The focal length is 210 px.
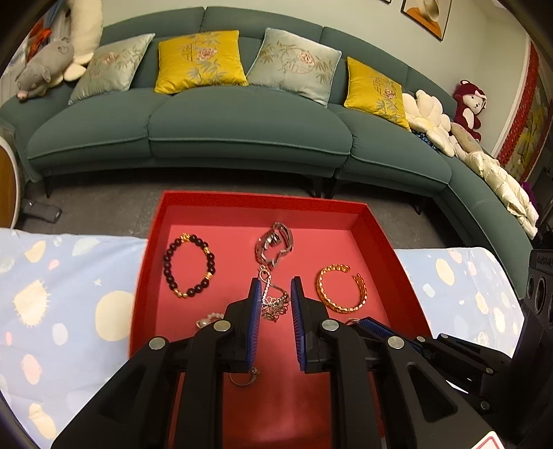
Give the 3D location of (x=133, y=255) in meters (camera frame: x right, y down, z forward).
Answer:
(-0.153, 0.025, 0.190)

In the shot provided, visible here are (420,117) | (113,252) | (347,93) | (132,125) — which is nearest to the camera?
(113,252)

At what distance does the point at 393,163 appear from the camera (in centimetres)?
74.3

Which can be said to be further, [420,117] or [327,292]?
[420,117]

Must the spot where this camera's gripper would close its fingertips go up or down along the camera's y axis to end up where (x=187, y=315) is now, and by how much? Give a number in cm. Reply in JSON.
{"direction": "down", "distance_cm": 3.9}

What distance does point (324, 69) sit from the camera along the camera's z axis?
811mm

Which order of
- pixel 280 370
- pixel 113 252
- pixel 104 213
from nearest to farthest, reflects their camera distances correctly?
pixel 280 370
pixel 113 252
pixel 104 213

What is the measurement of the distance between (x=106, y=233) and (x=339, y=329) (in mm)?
858

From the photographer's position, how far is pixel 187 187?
864 millimetres

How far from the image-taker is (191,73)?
0.676 metres

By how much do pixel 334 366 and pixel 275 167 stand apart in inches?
28.93

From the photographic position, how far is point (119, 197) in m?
0.739

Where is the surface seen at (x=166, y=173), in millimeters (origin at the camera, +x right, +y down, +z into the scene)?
(-531, -282, 898)

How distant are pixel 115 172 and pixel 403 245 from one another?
58.16 inches

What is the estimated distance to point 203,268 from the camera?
202mm

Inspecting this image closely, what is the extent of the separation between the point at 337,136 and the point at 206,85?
0.602m

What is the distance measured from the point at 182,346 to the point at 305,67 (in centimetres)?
110.5

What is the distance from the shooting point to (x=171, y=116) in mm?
545

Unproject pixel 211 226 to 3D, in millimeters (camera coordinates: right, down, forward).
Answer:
(-76, -6, 239)

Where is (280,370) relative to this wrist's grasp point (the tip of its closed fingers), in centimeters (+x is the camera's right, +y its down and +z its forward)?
(0.3, 8.1, 2.3)

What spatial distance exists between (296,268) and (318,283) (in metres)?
0.029

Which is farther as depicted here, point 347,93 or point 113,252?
point 347,93

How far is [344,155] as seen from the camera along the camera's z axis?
2.359 ft

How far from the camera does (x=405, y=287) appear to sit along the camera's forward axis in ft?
0.605

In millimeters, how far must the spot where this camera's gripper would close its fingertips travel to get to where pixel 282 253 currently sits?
102

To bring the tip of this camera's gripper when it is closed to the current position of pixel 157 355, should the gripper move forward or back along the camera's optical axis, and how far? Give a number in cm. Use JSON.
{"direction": "back", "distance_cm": 7.4}

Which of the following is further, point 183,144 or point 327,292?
point 183,144
